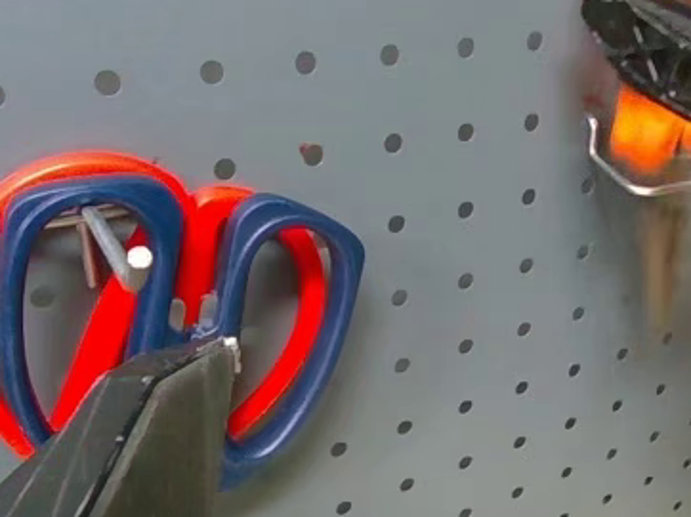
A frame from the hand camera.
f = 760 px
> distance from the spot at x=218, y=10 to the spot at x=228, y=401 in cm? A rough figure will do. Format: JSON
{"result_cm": 12}
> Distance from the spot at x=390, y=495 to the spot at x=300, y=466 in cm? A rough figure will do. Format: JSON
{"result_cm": 4}
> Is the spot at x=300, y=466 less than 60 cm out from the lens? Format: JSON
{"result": true}
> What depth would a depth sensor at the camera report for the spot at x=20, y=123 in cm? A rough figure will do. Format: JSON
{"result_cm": 18}
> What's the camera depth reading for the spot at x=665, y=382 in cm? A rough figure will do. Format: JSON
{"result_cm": 30}
